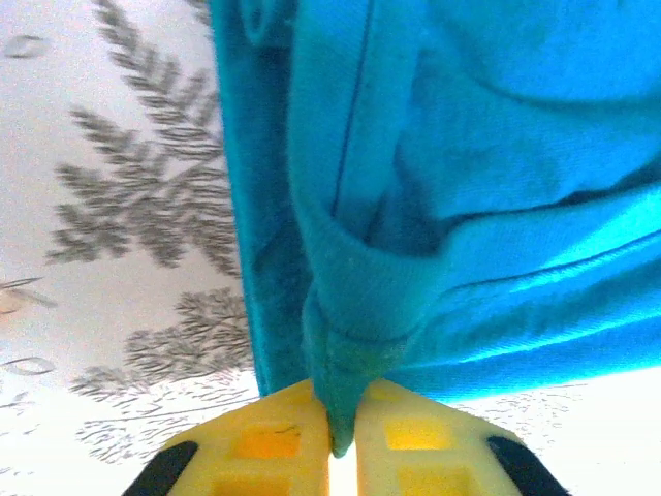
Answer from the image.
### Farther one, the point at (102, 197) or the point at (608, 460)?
point at (608, 460)

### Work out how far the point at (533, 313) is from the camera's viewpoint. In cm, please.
11.2

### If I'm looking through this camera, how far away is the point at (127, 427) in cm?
10.5

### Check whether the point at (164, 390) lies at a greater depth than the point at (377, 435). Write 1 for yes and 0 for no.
1

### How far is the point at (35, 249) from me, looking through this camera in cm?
8.6

